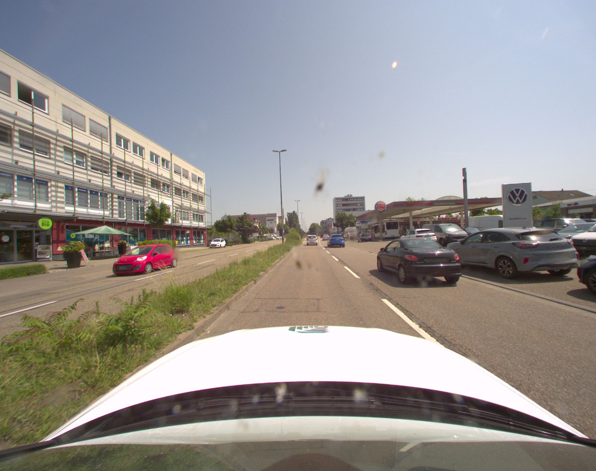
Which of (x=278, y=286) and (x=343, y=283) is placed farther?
(x=343, y=283)

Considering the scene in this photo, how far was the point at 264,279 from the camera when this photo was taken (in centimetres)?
871

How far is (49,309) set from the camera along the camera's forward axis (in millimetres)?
6223

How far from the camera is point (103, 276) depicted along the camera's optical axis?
13.0m

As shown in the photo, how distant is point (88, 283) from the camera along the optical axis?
10.6 metres

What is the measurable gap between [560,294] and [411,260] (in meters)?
3.25

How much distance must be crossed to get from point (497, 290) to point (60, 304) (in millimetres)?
11706

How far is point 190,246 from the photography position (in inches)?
1625

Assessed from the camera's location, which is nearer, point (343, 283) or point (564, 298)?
point (564, 298)

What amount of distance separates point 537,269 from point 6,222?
91.6 ft

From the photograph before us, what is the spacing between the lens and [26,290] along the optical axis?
379 inches

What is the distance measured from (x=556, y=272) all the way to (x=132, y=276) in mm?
16556

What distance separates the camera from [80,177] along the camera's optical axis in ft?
72.0

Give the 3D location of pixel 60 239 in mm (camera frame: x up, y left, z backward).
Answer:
(-288, 18967, -20058)

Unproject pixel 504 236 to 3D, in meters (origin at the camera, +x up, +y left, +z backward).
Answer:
(-0.04, -6.60, -7.54)

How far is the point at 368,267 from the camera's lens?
11.3m

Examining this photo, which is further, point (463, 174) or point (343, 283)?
point (463, 174)

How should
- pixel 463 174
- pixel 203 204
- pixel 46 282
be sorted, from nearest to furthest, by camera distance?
1. pixel 46 282
2. pixel 463 174
3. pixel 203 204

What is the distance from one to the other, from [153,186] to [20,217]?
17842 mm

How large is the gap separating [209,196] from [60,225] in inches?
1069

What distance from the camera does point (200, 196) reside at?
1787 inches

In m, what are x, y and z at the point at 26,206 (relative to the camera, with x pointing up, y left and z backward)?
(2.05, 19.30, -17.87)

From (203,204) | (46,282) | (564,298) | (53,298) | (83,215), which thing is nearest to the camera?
(564,298)
